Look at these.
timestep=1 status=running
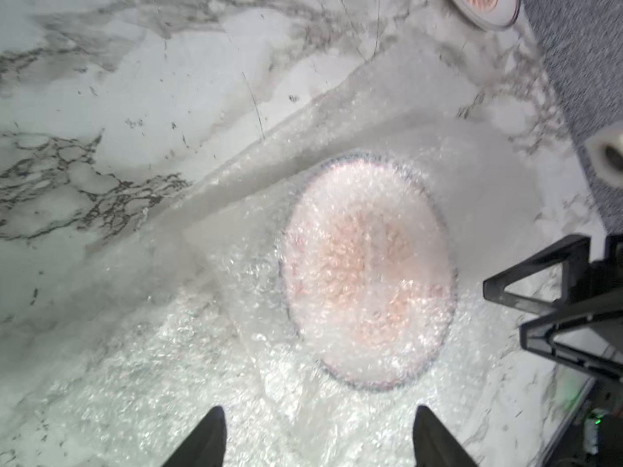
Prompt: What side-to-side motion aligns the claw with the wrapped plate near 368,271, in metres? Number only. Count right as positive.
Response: 0.049

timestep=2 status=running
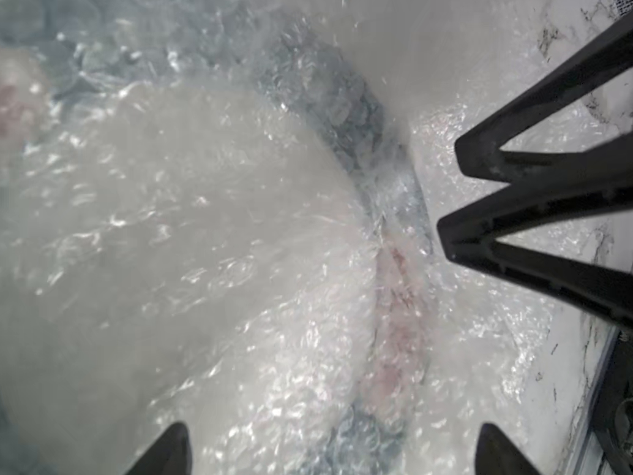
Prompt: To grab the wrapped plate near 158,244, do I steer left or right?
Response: left

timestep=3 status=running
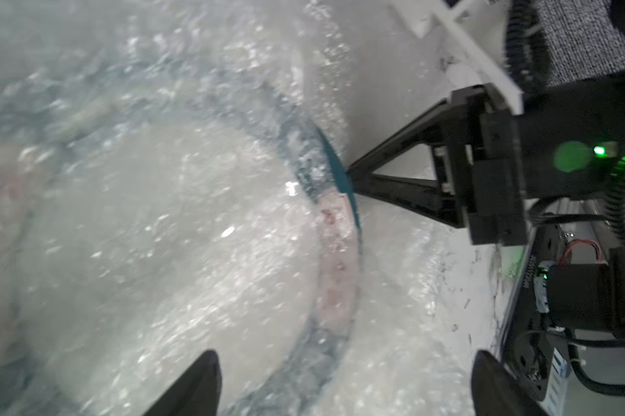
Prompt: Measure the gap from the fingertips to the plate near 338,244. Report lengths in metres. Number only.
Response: 0.116

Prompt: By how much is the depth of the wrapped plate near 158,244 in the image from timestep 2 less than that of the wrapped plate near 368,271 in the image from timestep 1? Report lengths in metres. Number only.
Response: 0.126

